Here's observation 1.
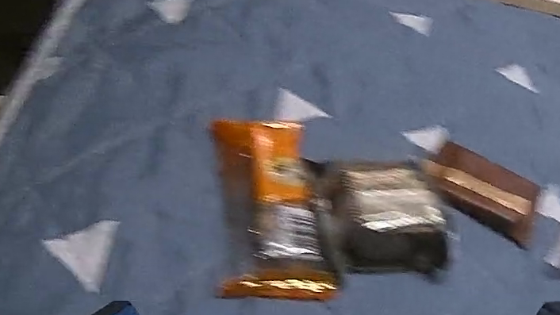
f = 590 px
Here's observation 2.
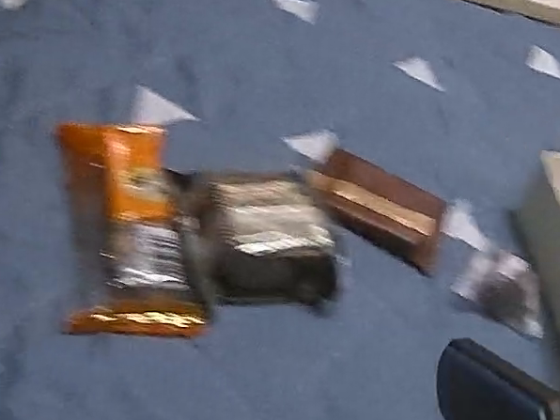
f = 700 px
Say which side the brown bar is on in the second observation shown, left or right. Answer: right
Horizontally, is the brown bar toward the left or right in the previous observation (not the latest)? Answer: right
